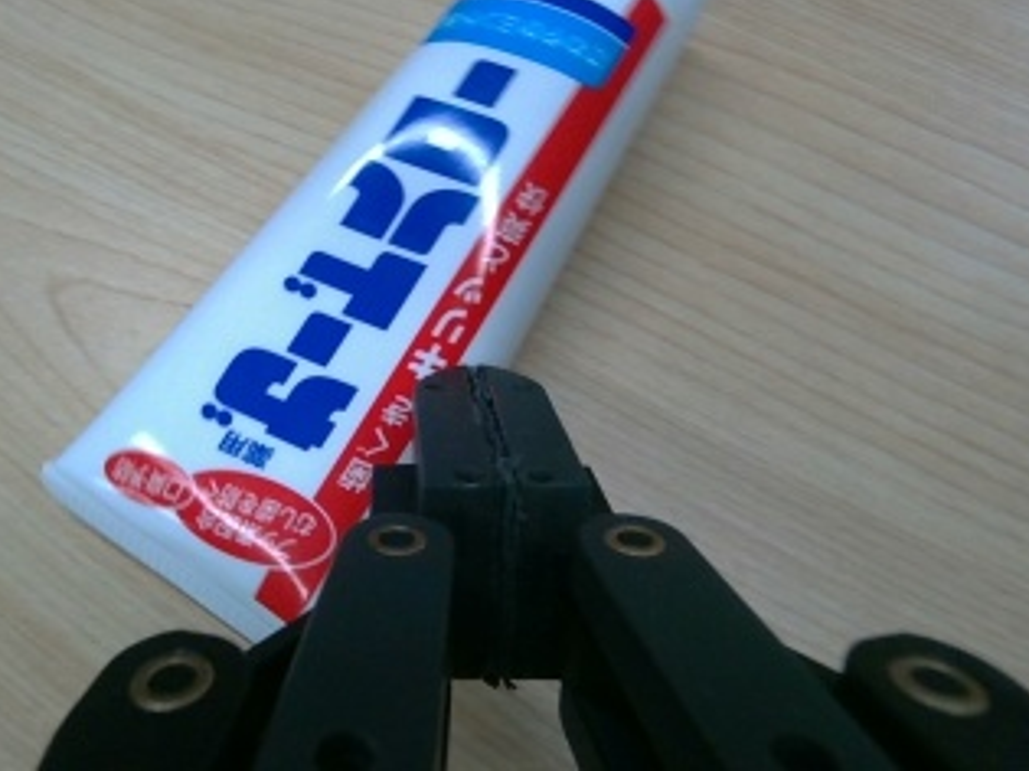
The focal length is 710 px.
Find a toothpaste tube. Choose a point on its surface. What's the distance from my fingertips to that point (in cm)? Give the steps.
Where the fingertips would meet: at (469, 433), depth ≈ 11.2 cm
Toothpaste tube: at (387, 282), depth ≈ 11.6 cm
Forward = object depth − fingertip depth = 11.6 − 11.2 = 0.4 cm
Right of the fingertips ≈ -1.3 cm
Down from the fingertips ≈ -2.4 cm
Total distance = √(forward² + right² + down²) = √(0.4² + (-1.3)² + (-2.4)²) = 2.8 cm
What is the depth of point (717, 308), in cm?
13.3
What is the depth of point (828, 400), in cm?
12.6
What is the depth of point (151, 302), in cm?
13.7
